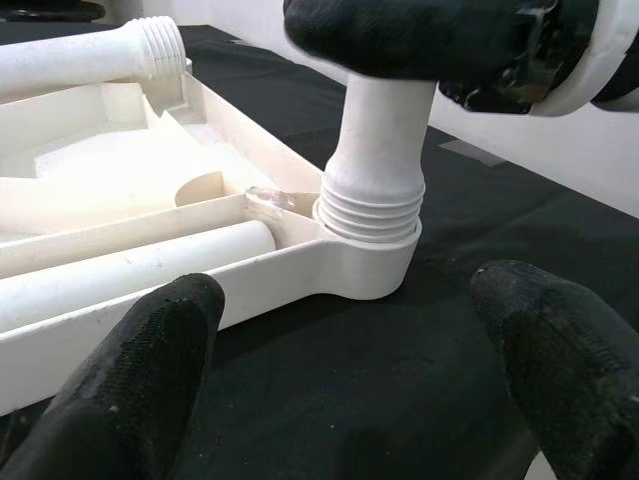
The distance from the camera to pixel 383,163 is 17.1 centimetres.
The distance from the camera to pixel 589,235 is 28.5 centimetres.
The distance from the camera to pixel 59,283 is 15.3 centimetres.
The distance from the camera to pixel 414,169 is 17.6 centimetres.
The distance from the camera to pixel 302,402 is 15.7 centimetres.
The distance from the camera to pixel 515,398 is 8.1 centimetres.
